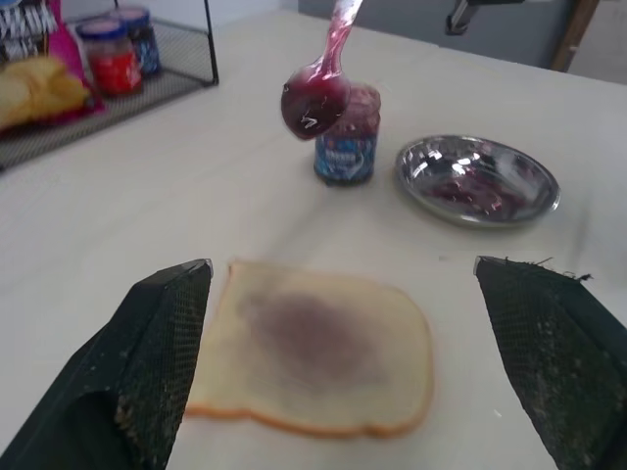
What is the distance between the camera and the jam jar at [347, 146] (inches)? 12.9 in
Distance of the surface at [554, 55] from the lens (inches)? 38.6 in
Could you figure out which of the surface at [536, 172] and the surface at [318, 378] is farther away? The surface at [536, 172]
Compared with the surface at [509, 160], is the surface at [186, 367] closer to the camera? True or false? True
